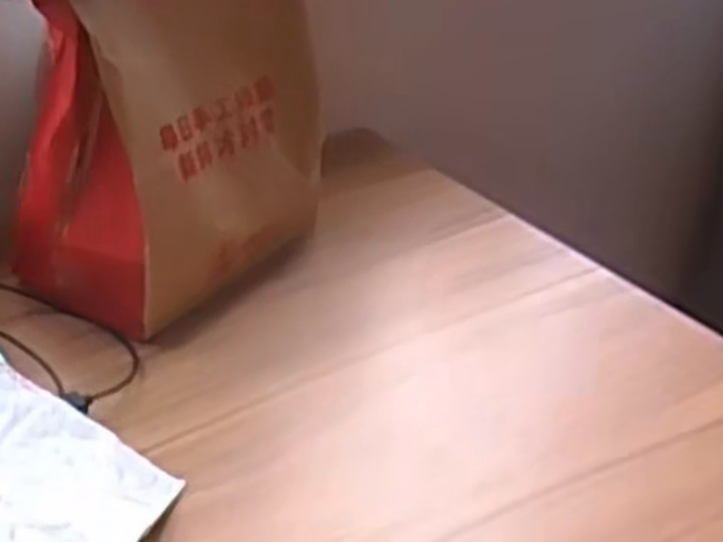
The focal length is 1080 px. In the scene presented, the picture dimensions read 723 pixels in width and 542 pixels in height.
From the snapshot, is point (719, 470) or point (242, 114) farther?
point (242, 114)

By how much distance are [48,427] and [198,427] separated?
89 millimetres

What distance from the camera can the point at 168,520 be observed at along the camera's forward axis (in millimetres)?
494

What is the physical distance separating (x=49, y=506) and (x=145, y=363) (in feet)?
0.51

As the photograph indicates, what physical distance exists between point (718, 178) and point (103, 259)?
74.5 centimetres

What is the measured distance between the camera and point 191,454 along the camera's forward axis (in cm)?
53.4

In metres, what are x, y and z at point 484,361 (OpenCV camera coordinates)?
(0.068, 0.051, 0.629)

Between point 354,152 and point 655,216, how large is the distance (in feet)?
1.29

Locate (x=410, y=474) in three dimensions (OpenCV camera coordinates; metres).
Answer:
(0.023, 0.101, 0.544)

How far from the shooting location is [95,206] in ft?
1.92

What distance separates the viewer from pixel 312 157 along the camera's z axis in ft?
2.29

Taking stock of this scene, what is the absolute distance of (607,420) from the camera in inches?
23.12

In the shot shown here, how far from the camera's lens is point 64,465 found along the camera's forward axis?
0.47m

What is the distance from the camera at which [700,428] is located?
1.938ft

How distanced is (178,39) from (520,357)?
0.27 m

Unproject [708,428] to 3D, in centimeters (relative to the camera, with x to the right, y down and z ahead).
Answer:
(17.7, 8.2, 59.2)

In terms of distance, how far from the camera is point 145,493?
19.05 inches

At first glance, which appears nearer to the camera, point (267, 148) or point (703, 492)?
point (703, 492)

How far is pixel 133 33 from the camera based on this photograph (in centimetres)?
57.3

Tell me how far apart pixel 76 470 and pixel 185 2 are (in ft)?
0.93

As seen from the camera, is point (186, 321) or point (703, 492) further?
point (186, 321)
